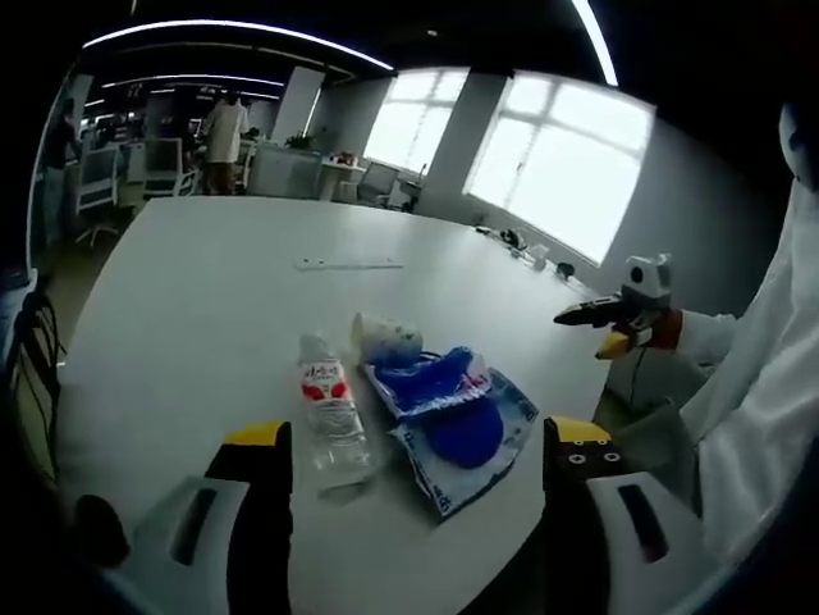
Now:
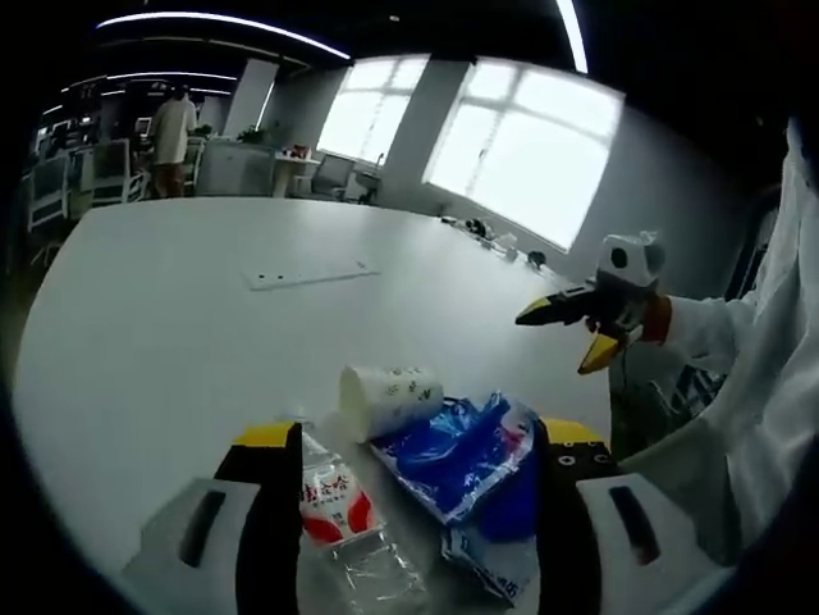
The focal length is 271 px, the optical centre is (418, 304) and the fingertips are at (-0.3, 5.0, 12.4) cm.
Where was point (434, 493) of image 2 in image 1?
[396, 396]
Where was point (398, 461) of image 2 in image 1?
[375, 369]
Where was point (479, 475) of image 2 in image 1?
[436, 396]
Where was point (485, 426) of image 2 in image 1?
[450, 365]
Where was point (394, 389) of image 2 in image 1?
[384, 327]
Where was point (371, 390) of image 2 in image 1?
[368, 325]
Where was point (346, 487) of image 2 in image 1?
[336, 373]
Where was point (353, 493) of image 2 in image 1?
[339, 378]
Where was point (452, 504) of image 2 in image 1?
[408, 406]
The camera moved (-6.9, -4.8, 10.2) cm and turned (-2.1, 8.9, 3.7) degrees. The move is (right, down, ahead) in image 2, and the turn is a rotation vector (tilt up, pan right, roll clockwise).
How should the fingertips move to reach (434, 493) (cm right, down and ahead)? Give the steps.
In image 1: (396, 396)
Lens distortion: too large to triangulate
Depth by eye ≈ 15.9 cm
Right of the camera ≈ 1.2 cm
Down from the camera ≈ 13.6 cm
Offset = (right, down, depth) - fingertips = (1.2, 13.6, 15.9) - (-0.3, 5.0, 12.4) = (1.5, 8.6, 3.5) cm
Is that point where the fingertips would close? no
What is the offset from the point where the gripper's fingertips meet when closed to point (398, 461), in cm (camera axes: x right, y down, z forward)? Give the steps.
In image 1: (375, 369)
Lens distortion: too large to triangulate
Depth by eye ≈ 16.7 cm
Right of the camera ≈ -1.4 cm
Down from the camera ≈ 11.1 cm
Offset = (right, down, depth) - fingertips = (-1.4, 11.1, 16.7) - (-0.3, 5.0, 12.4) = (-1.1, 6.1, 4.3) cm
Is that point where the fingertips would close? no
